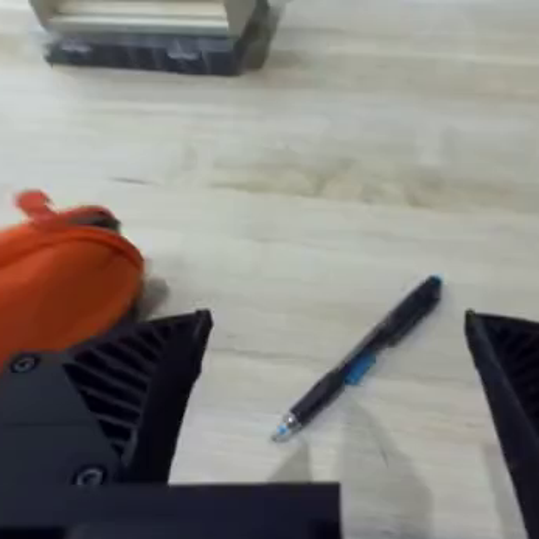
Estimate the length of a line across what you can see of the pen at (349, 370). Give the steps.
True span ~ 14.0 cm
Edges: (276, 440), (440, 284)
Span in the image = sqrt((440 - 276)**2 + (440 - 284)**2) = 226 px
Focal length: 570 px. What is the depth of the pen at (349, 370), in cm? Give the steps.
Distance from the camera = focal length * true span / span in the image = 570 * 14.0 / 226 = 35.3 cm
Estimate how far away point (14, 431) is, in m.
0.12
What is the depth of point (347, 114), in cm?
47.9
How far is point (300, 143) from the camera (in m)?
0.46
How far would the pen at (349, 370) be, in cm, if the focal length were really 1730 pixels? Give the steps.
Distance from the camera = focal length * true span / span in the image = 1730 * 14.0 / 226 = 107.2 cm
